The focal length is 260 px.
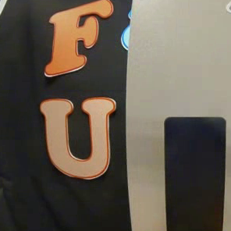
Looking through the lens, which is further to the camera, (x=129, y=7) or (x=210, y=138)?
(x=129, y=7)

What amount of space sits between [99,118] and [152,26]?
66.1 cm

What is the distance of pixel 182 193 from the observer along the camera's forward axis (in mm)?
126

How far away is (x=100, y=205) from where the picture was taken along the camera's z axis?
2.706 ft

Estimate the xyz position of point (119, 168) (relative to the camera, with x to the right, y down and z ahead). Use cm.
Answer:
(0.6, 18.8, 78.1)

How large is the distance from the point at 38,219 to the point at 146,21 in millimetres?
1017

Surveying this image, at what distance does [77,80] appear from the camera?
0.877 m

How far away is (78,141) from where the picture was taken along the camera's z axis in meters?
0.856

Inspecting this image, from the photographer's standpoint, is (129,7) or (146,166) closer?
(146,166)

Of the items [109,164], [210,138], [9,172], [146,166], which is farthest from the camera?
[9,172]

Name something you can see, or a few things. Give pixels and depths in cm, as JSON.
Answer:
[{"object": "tall dark vertical handle", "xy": [195, 191], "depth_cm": 12.5}]

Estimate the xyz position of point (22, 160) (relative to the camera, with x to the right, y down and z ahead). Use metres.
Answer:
(-0.383, 0.191, 0.966)

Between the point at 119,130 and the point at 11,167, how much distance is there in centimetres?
51.5

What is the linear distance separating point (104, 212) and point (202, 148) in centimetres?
78.3

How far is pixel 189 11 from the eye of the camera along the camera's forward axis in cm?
16.3

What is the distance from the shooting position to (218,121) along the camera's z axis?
0.125m

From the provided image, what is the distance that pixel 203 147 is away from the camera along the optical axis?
0.126m

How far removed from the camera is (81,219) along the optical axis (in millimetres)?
871
